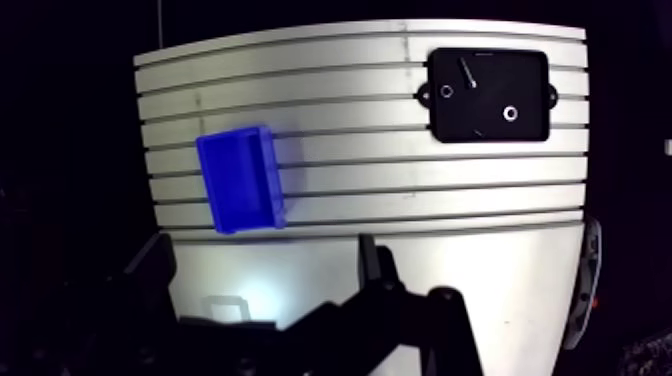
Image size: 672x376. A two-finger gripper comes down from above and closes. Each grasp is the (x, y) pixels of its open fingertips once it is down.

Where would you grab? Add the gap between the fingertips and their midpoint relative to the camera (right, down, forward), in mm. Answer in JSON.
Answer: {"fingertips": [[255, 172], [292, 187]], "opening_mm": 61, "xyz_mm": [-89, -28, 580]}

